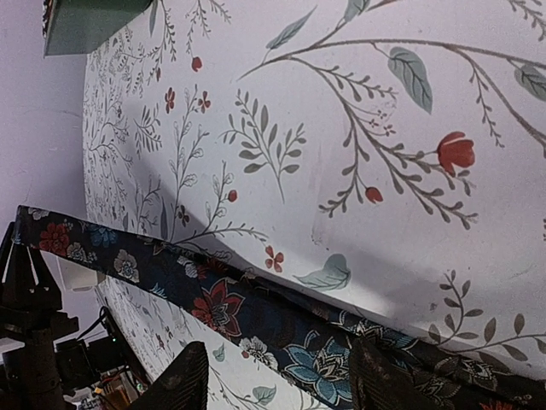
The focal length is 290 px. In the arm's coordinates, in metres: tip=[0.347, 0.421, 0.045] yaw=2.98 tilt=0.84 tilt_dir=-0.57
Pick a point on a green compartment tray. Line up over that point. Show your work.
Green compartment tray: pixel (82, 25)
Where the gripper would land: (312, 330)
Offset right in the image ~ -0.228 m
Offset up in the image ~ 0.211 m
Image right, in the arm's axes = (cos(yaw), sin(yaw)) = (cos(2.98), sin(2.98)) = (-0.987, 0.161)
Image up, in the arm's axes = (-sin(yaw), cos(yaw)) = (-0.161, -0.987)
Move = offset right * image right + offset up * image up = -0.228 * (-0.987, 0.161) + 0.211 * (-0.161, -0.987) = (0.191, -0.245) m
Goal = tip + move = (0.347, 0.421) + (0.191, -0.245) = (0.538, 0.176) m
Length of the move = sqrt(0.191**2 + (-0.245)**2) = 0.311 m
Already lined up (within 0.02 m)? 0.311 >= 0.02, so no
